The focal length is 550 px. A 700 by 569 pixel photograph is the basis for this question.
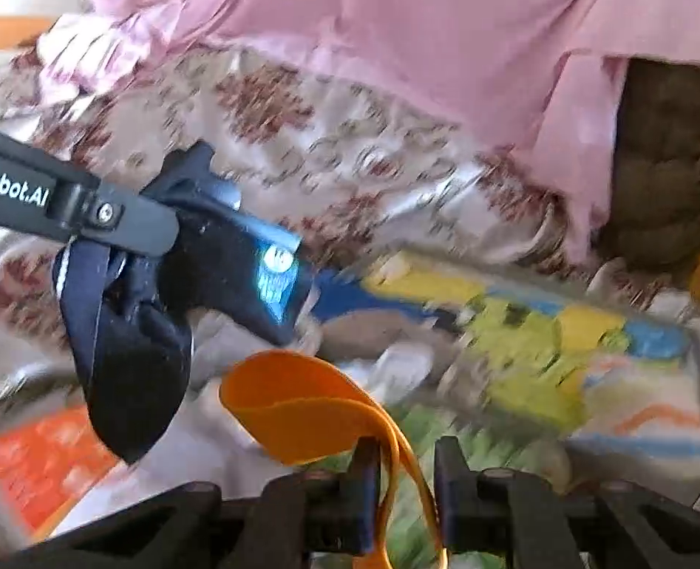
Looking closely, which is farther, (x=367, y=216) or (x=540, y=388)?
(x=367, y=216)

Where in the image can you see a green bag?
(437, 434)

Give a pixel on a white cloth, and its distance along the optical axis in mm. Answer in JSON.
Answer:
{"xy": [400, 367], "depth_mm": 301}

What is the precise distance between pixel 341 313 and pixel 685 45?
652mm

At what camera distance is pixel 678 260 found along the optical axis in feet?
2.246

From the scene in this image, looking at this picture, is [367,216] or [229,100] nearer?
[367,216]

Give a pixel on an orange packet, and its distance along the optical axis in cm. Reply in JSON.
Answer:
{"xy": [38, 463], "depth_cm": 22.0}

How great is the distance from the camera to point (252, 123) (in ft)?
2.286

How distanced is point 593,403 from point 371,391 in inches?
7.56

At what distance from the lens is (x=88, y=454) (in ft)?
0.786

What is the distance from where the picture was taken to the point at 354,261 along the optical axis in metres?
0.605

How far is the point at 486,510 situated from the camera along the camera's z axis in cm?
9.0

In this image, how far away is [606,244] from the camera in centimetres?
75.2

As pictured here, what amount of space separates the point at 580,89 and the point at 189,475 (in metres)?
0.755

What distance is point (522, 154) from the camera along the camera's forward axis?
0.820 m

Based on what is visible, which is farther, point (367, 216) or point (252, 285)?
point (367, 216)

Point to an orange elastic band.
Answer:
[296,411]

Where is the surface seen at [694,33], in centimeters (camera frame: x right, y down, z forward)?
(49.9, -38.8, 63.7)

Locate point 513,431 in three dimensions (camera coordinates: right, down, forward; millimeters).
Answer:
(104, 94, 330)

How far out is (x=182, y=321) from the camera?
197 mm

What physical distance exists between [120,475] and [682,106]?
0.830 metres
